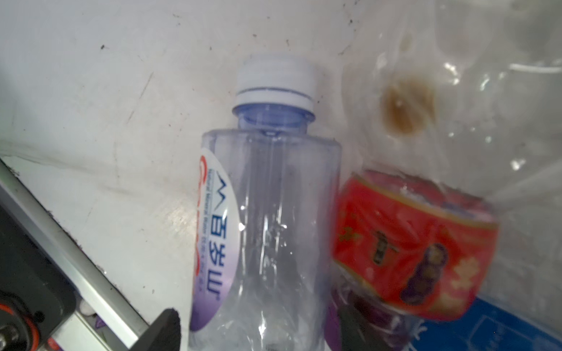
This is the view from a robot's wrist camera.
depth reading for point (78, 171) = 123 millimetres
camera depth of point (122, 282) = 125 millimetres
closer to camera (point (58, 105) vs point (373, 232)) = point (373, 232)
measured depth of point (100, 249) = 124 millimetres
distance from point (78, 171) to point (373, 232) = 149 millimetres
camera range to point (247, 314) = 78 millimetres
